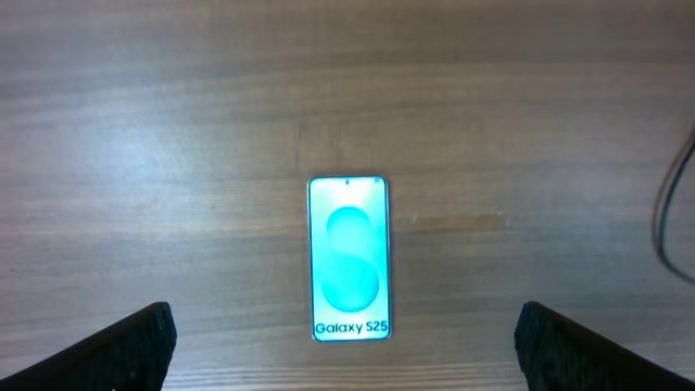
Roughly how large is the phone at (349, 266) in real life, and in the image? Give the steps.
True size ~ 14.9 cm
Edge pixels: (347, 177), (351, 340)
Size in the image = sqrt((351 - 347)**2 + (340 - 177)**2) = 163 px
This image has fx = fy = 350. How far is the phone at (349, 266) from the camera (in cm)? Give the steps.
Depth = focal length * true size / size in the image = 350 * 14.9 / 163 = 32.0 cm
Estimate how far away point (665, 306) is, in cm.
33.6
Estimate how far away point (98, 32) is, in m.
0.314
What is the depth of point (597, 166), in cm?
33.4
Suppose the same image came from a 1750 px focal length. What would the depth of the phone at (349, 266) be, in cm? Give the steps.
Depth = focal length * true size / size in the image = 1750 * 14.9 / 163 = 160.0 cm
